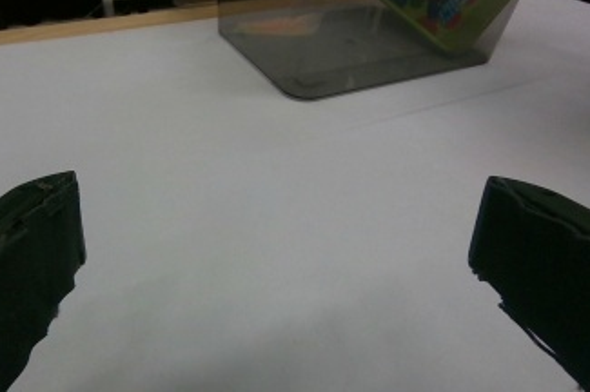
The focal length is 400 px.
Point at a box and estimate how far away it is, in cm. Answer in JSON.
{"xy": [345, 24], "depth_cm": 27.0}
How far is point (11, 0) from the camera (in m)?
1.50
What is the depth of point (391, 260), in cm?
19.2
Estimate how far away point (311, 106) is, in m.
0.30
